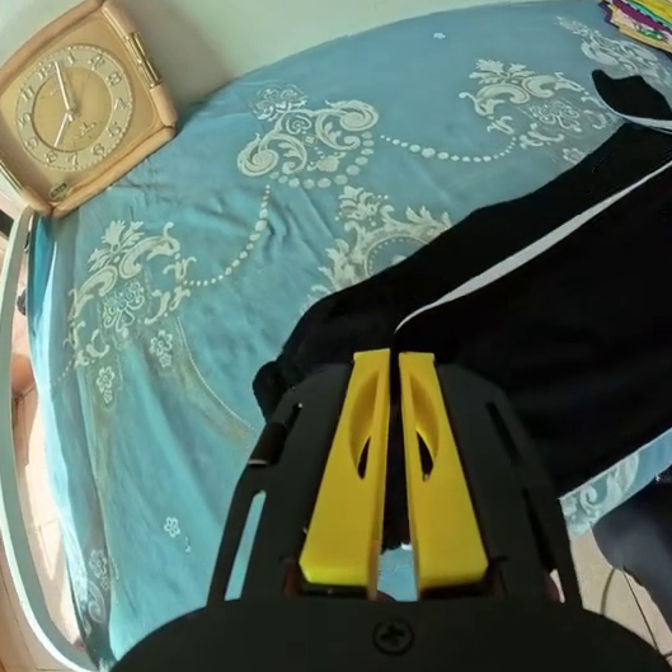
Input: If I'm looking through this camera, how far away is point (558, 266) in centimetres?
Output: 45.8 cm
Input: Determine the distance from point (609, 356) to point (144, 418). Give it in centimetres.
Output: 74.3 cm
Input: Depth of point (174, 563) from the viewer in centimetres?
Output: 47.2 cm
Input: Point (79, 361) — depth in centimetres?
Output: 67.0 cm
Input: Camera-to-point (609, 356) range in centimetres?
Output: 39.1 cm
